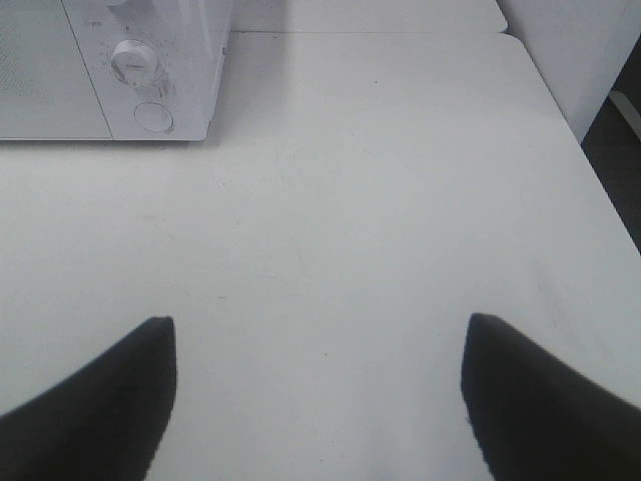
How much distance separates the camera from the spot at 328,110?
[A] 1.109 m
[B] 2.132 m
[C] 0.576 m
C
Could you work out the distance between the spot at 204,115 and the spot at 547,208?
[A] 0.346 m
[B] 0.165 m
A
Give the depth of the spot at 547,208 relative to the camera.
[A] 0.483 m
[B] 0.735 m
[C] 1.118 m
A
